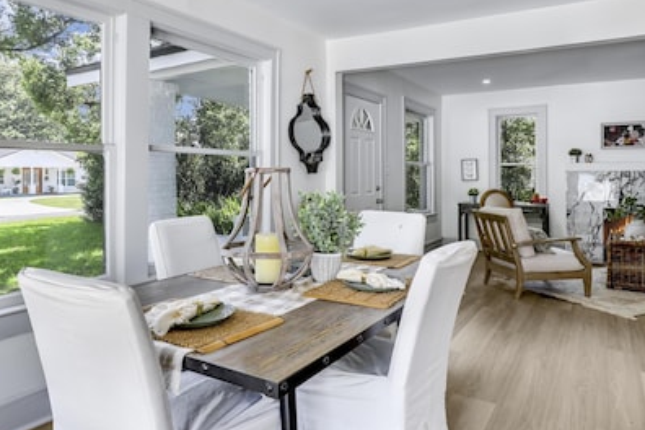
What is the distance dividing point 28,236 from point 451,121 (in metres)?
6.39

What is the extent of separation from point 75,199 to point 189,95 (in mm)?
1047

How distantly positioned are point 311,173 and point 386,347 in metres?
2.38

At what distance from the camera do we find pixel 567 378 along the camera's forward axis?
297 cm

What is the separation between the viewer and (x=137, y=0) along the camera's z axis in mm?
2591

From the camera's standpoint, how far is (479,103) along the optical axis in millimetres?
7263

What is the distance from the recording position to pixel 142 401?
4.01ft

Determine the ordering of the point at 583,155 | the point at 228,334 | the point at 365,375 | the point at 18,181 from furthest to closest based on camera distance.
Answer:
1. the point at 583,155
2. the point at 18,181
3. the point at 365,375
4. the point at 228,334

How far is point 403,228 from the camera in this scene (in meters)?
2.95

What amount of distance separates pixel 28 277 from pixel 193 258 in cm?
133

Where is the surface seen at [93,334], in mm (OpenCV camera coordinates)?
(-562, 290, 1195)

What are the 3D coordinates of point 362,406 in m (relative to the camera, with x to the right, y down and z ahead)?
(0.13, 0.65, 1.74)

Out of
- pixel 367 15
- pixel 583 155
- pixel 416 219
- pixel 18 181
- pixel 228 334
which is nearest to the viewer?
pixel 228 334

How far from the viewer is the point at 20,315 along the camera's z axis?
2220 mm

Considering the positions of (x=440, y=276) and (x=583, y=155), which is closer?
(x=440, y=276)

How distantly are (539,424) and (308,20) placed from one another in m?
3.10

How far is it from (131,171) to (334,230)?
1312 millimetres

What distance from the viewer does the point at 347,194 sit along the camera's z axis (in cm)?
492

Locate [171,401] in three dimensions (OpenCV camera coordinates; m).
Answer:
(-0.49, 0.60, 1.62)

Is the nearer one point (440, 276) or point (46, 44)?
point (440, 276)

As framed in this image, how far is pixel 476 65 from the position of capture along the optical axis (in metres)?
5.40

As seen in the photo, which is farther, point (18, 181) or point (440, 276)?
point (18, 181)

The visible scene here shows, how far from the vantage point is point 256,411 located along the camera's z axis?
1551 millimetres
